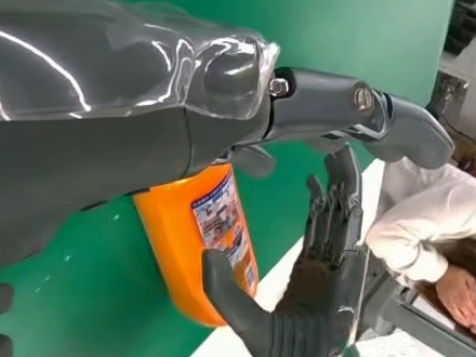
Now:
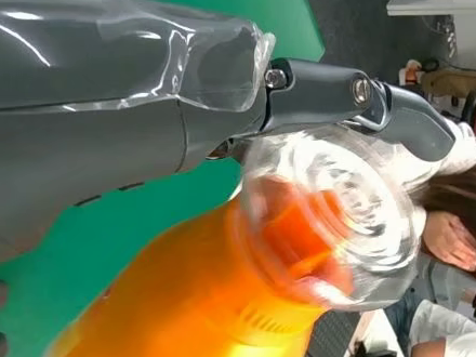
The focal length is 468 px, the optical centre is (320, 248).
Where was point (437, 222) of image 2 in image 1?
[455, 276]
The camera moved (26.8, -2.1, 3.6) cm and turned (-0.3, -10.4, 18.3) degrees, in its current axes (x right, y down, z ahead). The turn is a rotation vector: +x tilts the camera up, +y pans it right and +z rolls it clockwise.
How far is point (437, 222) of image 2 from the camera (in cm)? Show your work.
In image 1: (455, 276)
Lens distortion: small
Without the rotation = (455, 276) rotated by (0.3, 10.4, -18.3) degrees = (554, 214)
Disparity in x = 554 - 437 = 117 px
Pixels from centre = 554 - 320 = 234 px
Depth = (focal length × move right - pixels from centre × move ahead) / disparity = (468 × 26.8 - 234 × 3.6) / 117 = (12542.4 - 842.4) / 117 = 11700 / 117 = 100.0 cm
